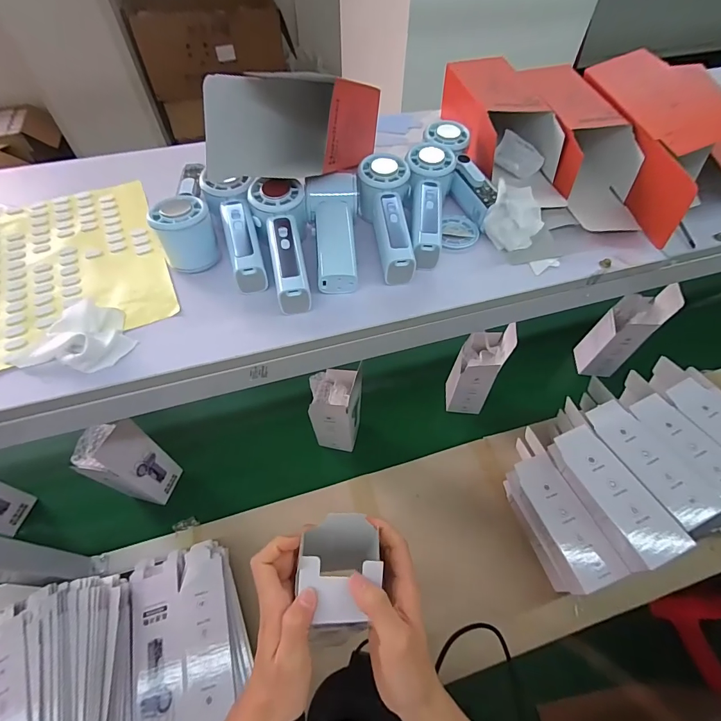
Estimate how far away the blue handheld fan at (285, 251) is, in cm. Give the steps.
Edges: (276, 178), (284, 313)
Actual size ≈ 14.2 cm
Size in pixels = sqrt((284 - 276)^2 + (313 - 178)^2) = 135 px
Focal length ≈ 390 px
Distance = focal length * actual size / size in pixels = 390 * 14.2 / 135 = 41.0 cm
